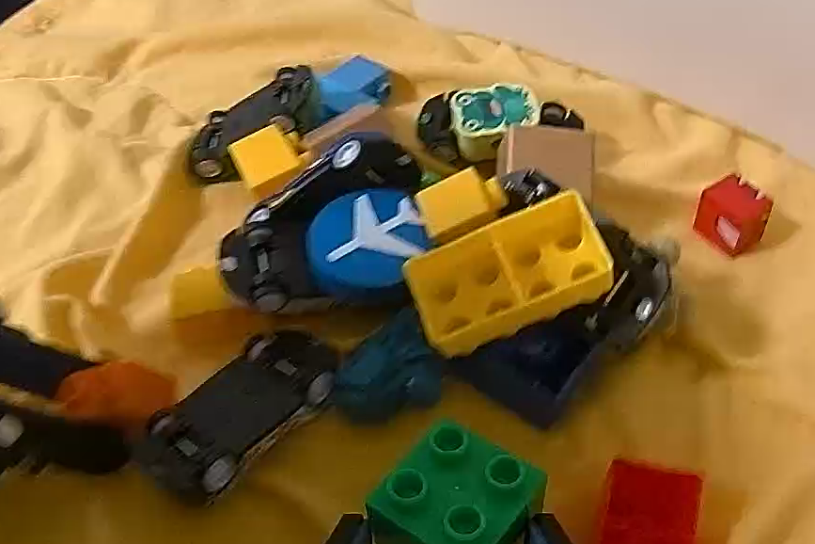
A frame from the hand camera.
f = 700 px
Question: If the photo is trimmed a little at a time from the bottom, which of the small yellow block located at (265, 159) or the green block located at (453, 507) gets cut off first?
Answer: the green block

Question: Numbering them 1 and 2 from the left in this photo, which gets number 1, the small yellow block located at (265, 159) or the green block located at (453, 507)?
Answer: the small yellow block

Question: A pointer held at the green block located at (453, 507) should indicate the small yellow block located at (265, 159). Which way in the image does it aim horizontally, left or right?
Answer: left

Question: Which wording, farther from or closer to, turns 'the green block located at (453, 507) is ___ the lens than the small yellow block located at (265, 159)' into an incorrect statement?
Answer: farther from

